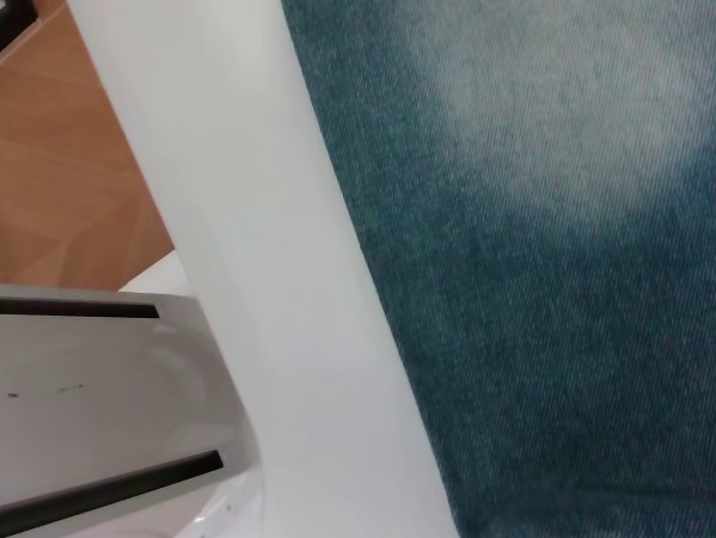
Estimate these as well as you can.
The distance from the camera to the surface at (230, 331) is 25.6 cm.
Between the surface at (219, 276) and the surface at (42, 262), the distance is 119.2 cm.
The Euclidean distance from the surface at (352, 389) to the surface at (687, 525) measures 10.3 cm.
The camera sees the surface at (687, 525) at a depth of 19.5 cm.
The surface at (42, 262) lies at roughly 133.0 cm from the camera.
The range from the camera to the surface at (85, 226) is 129.6 cm.
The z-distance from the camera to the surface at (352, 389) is 23.6 cm.
